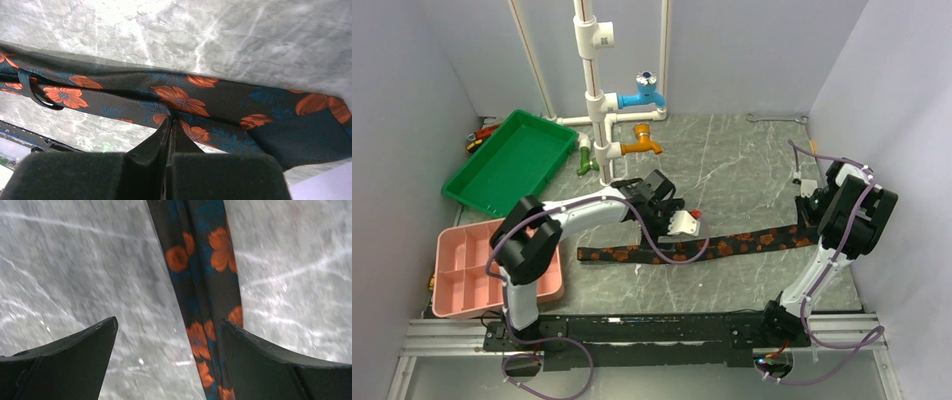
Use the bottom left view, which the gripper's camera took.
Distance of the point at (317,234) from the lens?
About 6.0 inches
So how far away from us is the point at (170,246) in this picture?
About 6.6 inches
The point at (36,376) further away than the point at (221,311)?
No
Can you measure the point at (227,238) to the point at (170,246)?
About 2.1 inches
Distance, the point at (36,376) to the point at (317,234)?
About 8.3 inches
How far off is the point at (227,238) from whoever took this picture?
About 6.4 inches
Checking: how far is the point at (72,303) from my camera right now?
About 8.0 inches
